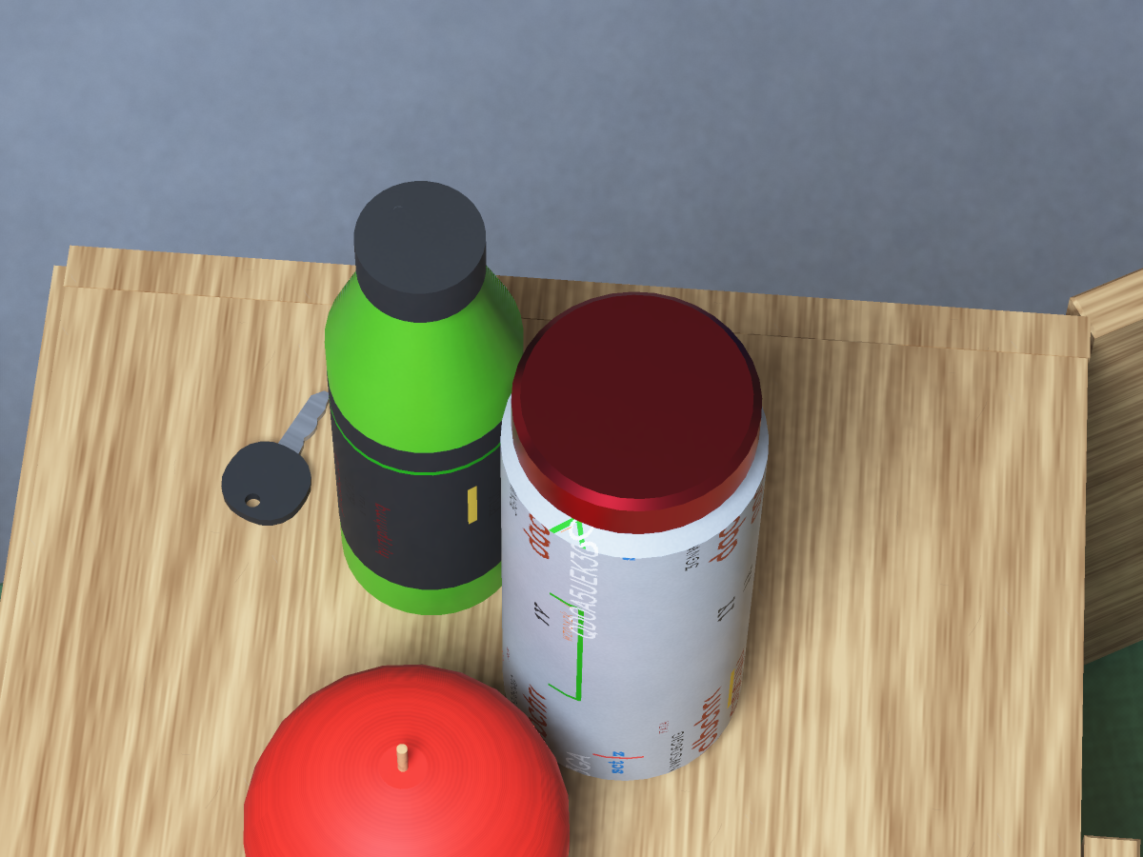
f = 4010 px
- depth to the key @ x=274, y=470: 104.3 cm.
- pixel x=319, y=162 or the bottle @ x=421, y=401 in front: The bottle @ x=421, y=401.
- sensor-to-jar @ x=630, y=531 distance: 88.5 cm.
